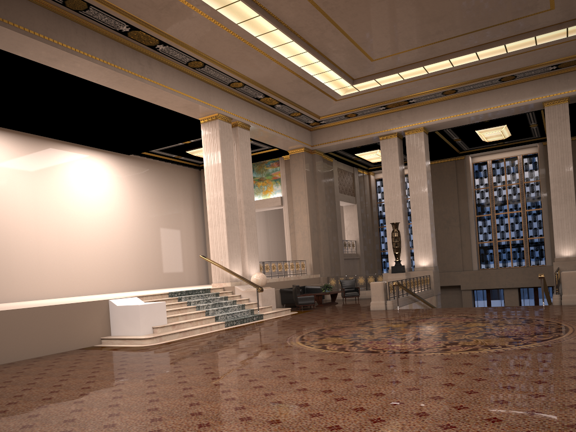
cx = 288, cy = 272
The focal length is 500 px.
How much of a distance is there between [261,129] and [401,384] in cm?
1378

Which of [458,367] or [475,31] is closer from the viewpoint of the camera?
[458,367]

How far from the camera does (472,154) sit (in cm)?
2417

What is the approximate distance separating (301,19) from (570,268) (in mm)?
11532

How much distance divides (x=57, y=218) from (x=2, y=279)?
2816 millimetres

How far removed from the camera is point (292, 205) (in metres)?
21.6

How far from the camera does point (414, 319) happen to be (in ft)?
37.0

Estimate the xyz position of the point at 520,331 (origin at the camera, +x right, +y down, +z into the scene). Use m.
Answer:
(3.94, 0.99, 8.39)

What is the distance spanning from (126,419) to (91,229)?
14.6m

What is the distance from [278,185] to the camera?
21953mm

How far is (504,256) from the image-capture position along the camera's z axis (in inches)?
954

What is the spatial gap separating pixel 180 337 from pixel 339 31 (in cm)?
877

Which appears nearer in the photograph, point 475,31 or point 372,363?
point 372,363

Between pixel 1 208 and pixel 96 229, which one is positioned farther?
pixel 96 229

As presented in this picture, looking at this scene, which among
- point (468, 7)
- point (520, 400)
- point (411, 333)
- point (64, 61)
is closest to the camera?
point (520, 400)

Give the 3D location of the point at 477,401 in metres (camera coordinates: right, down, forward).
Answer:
(1.70, 1.16, 4.46)

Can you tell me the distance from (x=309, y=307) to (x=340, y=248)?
6422mm

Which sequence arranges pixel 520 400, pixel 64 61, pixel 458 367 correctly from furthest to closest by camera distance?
pixel 64 61 → pixel 458 367 → pixel 520 400

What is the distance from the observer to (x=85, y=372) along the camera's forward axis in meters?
7.45

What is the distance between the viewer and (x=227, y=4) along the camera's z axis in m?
11.0

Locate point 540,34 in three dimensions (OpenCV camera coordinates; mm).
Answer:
(6956, -6586, 13665)

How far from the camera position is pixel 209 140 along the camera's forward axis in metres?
15.6

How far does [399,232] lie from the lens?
17976mm
